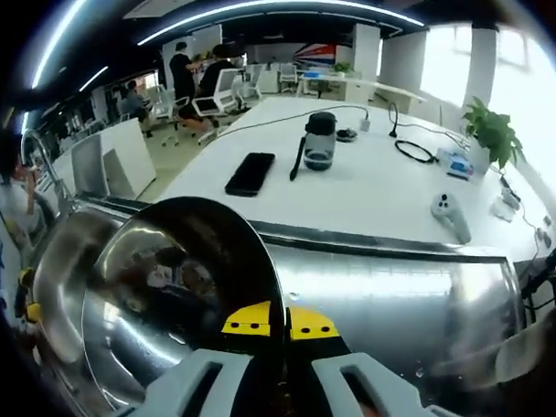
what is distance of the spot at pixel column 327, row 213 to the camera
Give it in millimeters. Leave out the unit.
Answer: 340
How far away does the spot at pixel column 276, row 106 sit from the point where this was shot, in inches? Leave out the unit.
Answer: 36.3
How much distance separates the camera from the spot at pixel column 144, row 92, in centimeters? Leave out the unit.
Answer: 273.9
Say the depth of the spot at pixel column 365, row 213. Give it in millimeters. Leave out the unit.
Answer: 336
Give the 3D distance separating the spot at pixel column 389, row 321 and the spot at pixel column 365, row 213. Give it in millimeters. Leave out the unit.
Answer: 217
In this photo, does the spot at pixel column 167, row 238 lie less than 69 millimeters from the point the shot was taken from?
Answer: No.
